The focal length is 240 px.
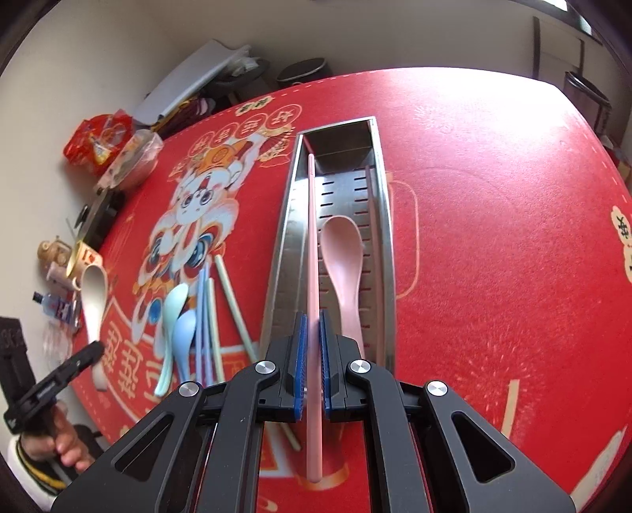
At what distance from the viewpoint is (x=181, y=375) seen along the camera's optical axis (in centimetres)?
22.1

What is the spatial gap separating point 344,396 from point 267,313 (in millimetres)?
120

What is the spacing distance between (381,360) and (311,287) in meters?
0.086

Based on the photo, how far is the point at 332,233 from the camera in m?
0.215

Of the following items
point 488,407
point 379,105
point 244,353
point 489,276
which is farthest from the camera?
point 379,105

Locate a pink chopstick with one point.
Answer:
[312, 244]

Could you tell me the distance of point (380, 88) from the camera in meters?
0.331

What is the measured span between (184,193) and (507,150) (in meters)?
0.507

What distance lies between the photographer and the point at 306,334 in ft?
0.373

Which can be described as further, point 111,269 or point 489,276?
point 111,269

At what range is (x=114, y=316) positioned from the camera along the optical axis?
0.334m

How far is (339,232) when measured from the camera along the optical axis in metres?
0.215

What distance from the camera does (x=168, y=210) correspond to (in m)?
0.390

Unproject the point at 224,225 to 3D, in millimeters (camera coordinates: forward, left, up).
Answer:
(304, 114, 48)

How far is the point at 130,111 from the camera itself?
686 millimetres

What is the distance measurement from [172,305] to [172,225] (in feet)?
0.550

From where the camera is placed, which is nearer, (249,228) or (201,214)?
(249,228)

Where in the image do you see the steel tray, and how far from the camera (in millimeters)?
[385, 236], 172 millimeters

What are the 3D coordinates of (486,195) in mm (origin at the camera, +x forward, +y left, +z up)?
(193, -176, 67)
